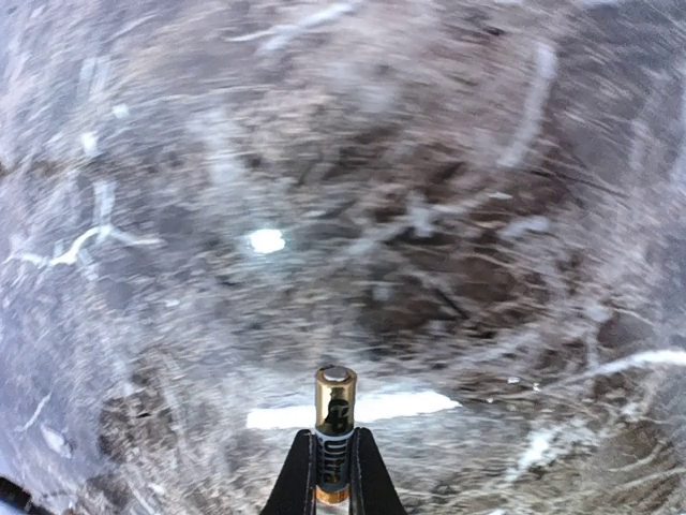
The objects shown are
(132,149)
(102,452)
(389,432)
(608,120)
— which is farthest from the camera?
(102,452)

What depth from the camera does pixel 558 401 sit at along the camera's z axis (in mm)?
98

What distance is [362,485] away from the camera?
6.5cm

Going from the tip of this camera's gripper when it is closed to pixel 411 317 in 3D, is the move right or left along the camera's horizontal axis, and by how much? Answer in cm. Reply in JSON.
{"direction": "right", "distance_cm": 2.4}

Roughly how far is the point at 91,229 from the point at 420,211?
16.7 centimetres

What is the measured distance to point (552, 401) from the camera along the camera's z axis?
0.10m

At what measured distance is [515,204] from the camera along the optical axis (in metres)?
0.10

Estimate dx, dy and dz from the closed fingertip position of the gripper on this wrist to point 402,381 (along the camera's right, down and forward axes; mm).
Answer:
(23, -11, 24)

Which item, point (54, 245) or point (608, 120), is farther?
point (54, 245)

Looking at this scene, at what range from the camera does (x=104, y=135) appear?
153 millimetres

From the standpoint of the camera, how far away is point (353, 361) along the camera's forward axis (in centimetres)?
12.3

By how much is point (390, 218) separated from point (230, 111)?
2.77 inches

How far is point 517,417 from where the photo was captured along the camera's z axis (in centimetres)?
10.4

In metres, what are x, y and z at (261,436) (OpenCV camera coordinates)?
(-0.031, 0.077, 0.145)

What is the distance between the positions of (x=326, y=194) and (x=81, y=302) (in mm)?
167

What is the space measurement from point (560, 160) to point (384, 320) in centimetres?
7.3

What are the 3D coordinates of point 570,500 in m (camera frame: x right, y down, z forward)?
(0.092, 0.093, 0.100)

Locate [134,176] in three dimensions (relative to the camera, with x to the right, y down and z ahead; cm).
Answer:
(-9.0, -3.7, 14.8)

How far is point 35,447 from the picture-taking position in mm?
302

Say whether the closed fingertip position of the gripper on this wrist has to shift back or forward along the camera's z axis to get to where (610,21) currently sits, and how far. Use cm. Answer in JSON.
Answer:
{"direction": "back", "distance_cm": 2.1}

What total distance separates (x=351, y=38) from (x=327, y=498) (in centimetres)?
14.0

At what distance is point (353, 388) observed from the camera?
0.08m

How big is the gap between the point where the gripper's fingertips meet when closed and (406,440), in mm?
40

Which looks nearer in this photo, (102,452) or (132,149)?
(132,149)

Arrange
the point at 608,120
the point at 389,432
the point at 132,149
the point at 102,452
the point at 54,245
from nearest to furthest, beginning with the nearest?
the point at 608,120
the point at 389,432
the point at 132,149
the point at 54,245
the point at 102,452

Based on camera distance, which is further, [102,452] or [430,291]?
[102,452]

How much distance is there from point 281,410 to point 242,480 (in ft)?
0.19
